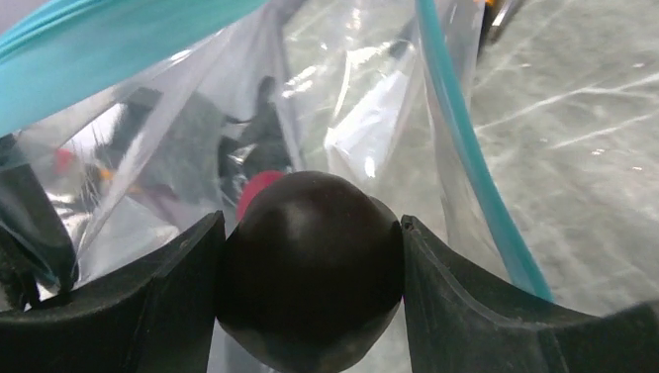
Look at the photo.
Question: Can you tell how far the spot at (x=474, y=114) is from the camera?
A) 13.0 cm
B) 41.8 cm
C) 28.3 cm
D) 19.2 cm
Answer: C

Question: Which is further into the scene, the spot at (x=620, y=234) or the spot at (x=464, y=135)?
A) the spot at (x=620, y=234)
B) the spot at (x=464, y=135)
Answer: B

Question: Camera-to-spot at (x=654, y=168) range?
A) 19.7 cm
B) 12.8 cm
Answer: A

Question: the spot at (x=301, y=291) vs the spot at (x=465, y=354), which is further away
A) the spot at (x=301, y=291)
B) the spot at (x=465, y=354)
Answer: A

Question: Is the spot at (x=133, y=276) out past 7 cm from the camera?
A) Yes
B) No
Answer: A

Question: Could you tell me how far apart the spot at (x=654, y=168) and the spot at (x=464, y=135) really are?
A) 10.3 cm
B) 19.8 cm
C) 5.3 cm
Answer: A

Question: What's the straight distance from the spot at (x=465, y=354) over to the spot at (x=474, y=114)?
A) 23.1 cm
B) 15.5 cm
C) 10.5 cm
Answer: A

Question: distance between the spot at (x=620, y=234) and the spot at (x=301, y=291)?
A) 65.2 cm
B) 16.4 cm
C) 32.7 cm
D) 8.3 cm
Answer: B

